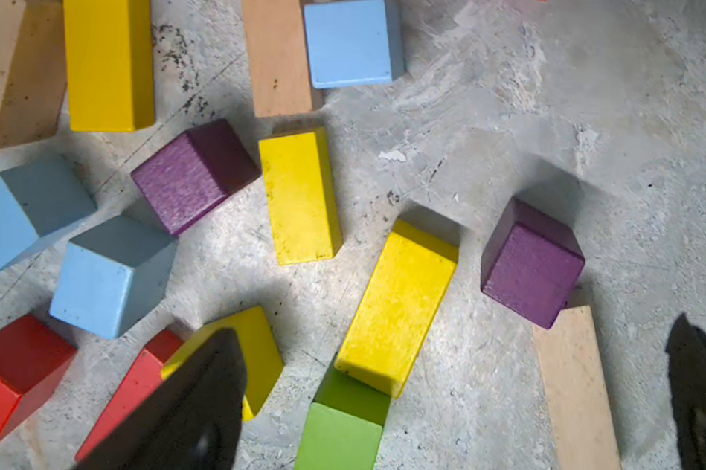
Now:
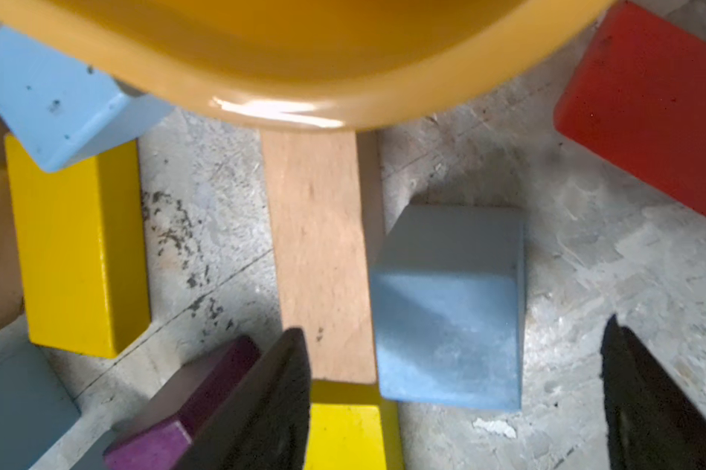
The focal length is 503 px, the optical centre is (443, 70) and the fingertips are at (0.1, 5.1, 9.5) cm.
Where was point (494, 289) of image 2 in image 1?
[379, 5]
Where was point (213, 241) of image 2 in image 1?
[201, 54]
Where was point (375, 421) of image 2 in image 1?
[313, 141]
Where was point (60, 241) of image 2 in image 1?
[99, 48]
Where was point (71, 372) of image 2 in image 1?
[90, 174]
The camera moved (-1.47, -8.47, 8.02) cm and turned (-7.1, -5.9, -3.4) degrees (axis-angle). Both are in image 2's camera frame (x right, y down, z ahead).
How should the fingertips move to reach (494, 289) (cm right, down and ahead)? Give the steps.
Match in image 1: (379, 5)
Lens distortion: small
With the camera's turn undone = (379, 5) rotated by (7.1, 5.9, 3.4) degrees = (436, -61)
Parallax in y = -61 − 289 = -350 px
Pixels from centre = -61 − 70 = -131 px
Depth = (focal length × move down − pixels from centre × move ahead) ÷ parallax = (503 × (-8.47) − (-131) × 8.02) ÷ (-350) = (-4260.41 − (-1050.62)) ÷ (-350) = -3209.79 ÷ (-350) = 9.2 cm
Right of the camera ≈ 0.9 cm
Down from the camera ≈ 3.7 cm
From the fingertips = (right, down, depth) − fingertips = (0.9, 3.7, 9.2) − (0.1, 5.1, 9.5) = (0.8, -1.4, -0.3) cm
If I closed now, would that point be between the fingertips? maybe
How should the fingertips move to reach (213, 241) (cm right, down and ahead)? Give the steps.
Match in image 1: (201, 54)
Lens distortion: small
With the camera's turn undone = (201, 54) rotated by (7.1, 5.9, 3.4) degrees = (262, -19)
Parallax in y = -19 − 241 = -260 px
Pixels from centre = -19 − 70 = -89 px
Depth = (focal length × move down − pixels from centre × move ahead) ÷ parallax = (503 × (-8.47) − (-89) × 8.02) ÷ (-260) = (-4260.41 − (-713.78)) ÷ (-260) = -3546.63 ÷ (-260) = 13.6 cm
Right of the camera ≈ -6.3 cm
Down from the camera ≈ 4.4 cm
From the fingertips = (right, down, depth) − fingertips = (-6.3, 4.4, 13.6) − (0.1, 5.1, 9.5) = (-6.4, -0.7, 4.1) cm
If I closed now, would that point be between the fingertips? no
